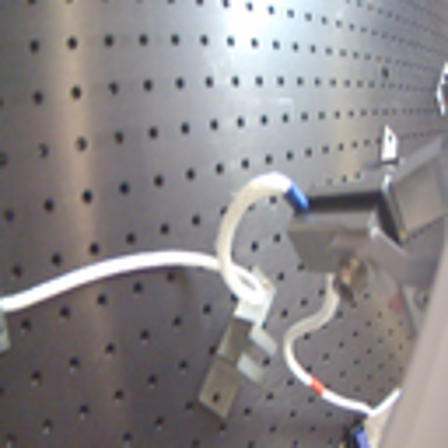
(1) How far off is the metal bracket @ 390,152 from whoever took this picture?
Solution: Its depth is about 40.3 cm.
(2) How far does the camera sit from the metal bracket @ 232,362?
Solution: The depth is 25.0 cm.
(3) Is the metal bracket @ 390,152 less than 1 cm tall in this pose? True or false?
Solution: False.
